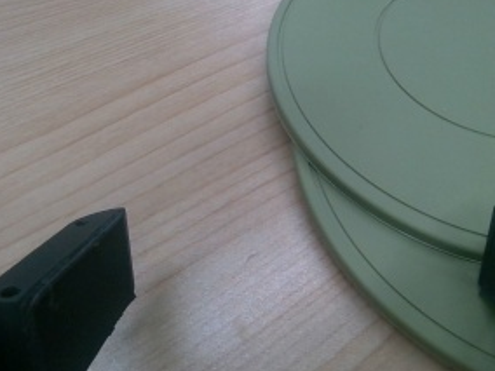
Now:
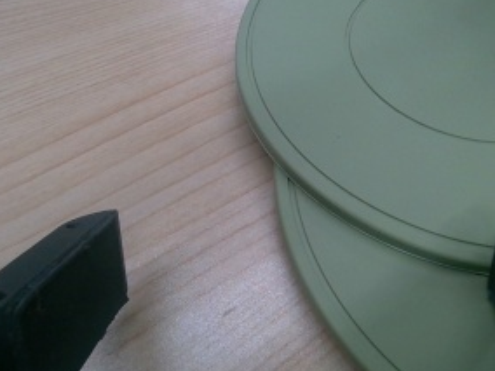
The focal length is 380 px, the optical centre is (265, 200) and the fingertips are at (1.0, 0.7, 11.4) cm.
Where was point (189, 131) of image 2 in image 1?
[210, 103]
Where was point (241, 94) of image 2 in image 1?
[269, 80]
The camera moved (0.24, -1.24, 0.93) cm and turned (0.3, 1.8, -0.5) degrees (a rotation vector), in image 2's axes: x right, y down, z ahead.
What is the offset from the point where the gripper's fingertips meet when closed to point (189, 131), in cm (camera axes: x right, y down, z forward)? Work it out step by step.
Match in image 1: (210, 103)
Lens distortion: small
With the camera's turn undone = (210, 103) rotated by (-0.3, -1.8, 0.5) degrees = (199, 104)
Disparity in y = 104 - 131 = -27 px
Pixels from centre = 104 - 200 = -96 px
Depth = (focal length · move down - pixels from centre · move ahead) / disparity = (380 · (-1.24) - (-96) · 0.93) / (-27) = (-471.2 - (-89.28)) / (-27) = -381.92 / (-27) = 14.1 cm
Right of the camera = (x - centre x) · depth / focal length = (189 - 265) · 14.1 / 380 = -2.8 cm
Down from the camera = (y - centre y) · depth / focal length = (131 - 200) · 14.1 / 380 = -2.6 cm
From the fingertips = (right, down, depth) - fingertips = (-2.8, -2.6, 14.1) - (1.0, 0.7, 11.4) = (-3.8, -3.3, 2.7) cm
Would the fingertips close on that exact spot? no
